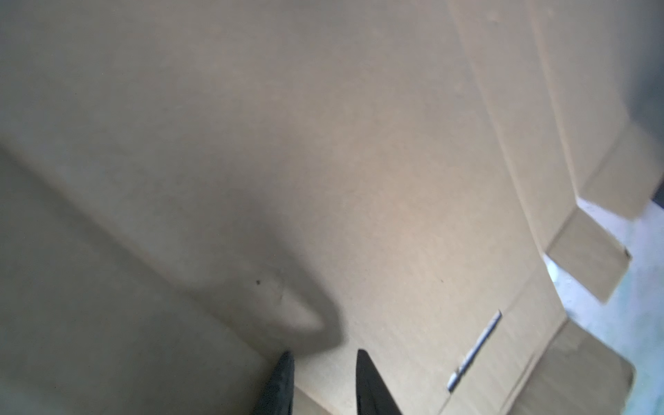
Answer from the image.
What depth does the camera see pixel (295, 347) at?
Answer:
93 mm
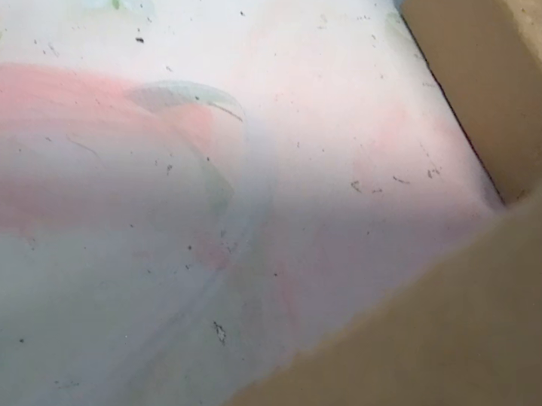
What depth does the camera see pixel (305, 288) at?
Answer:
216 mm
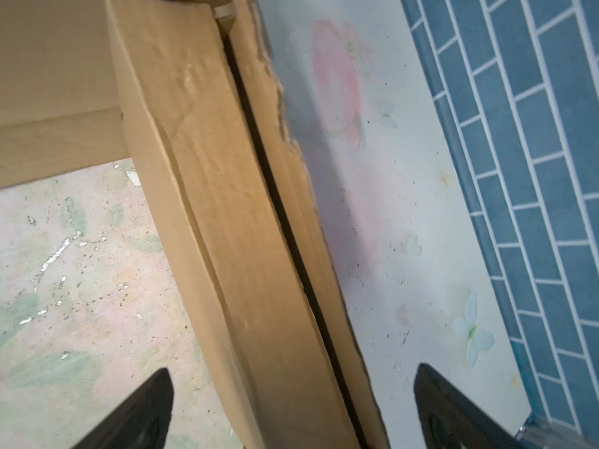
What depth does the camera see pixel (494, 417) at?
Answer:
450 mm
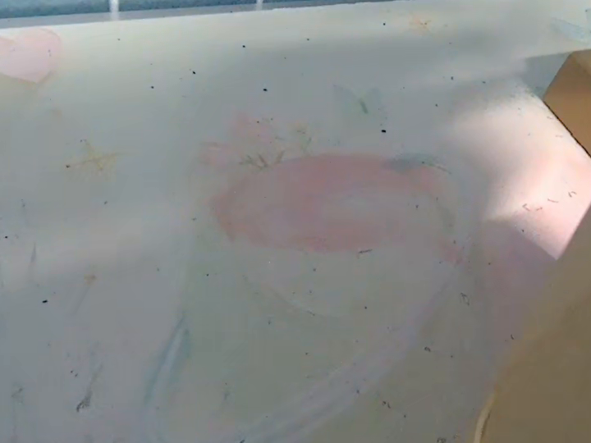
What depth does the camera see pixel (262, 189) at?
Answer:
361 mm
